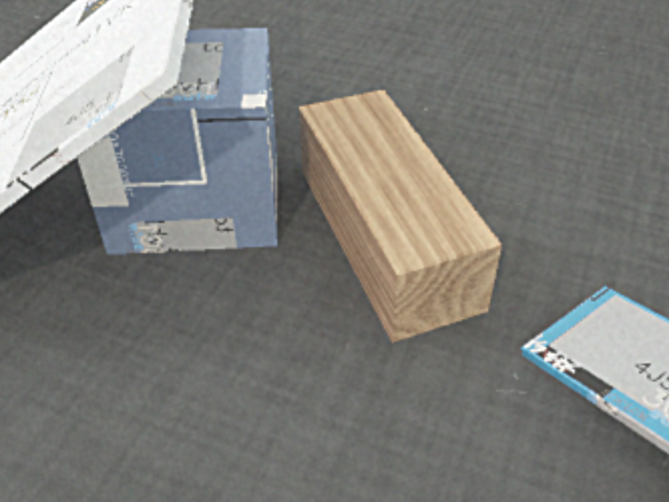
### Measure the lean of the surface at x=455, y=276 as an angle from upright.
0 degrees.

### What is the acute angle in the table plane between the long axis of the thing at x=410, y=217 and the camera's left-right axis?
70 degrees.

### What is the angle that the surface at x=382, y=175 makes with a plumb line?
90 degrees.

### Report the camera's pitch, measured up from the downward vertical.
44 degrees.

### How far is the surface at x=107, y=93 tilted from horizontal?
37 degrees.

